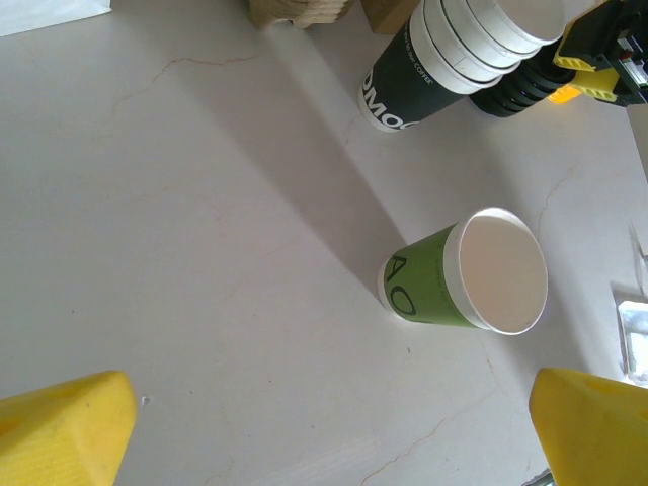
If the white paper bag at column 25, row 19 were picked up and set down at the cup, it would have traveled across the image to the right.
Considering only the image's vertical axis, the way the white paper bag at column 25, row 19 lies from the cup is up.
